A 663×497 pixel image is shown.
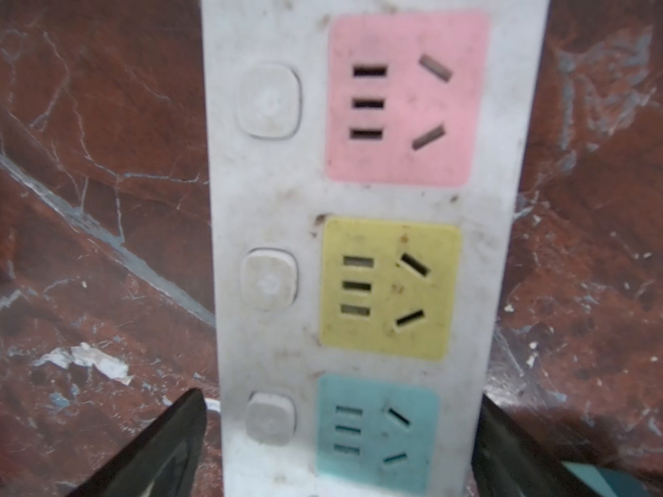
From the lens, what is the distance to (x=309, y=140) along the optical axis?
0.068 m

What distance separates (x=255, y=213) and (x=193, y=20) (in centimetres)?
7.4

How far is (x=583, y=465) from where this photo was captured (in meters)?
0.104

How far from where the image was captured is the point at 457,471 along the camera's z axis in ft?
0.261

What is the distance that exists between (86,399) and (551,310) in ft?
0.686

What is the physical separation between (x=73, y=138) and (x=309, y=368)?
0.127 metres

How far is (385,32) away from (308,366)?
3.18 inches

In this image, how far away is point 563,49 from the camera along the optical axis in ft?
0.265

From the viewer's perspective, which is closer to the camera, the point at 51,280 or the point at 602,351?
the point at 602,351

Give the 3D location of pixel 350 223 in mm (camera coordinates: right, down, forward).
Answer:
(5, -6, 70)

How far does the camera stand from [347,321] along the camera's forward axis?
0.076 metres

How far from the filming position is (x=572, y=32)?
0.261ft

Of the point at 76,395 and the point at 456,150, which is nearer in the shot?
the point at 456,150

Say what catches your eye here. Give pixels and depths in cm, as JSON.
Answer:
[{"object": "long white plastic power strip", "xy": [264, 206], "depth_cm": 7.3}]

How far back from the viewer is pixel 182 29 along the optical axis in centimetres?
9.8

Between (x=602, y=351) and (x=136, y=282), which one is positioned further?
(x=136, y=282)

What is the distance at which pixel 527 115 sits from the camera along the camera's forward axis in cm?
6.0

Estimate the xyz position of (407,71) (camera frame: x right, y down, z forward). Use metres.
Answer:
(0.017, -0.037, 0.062)
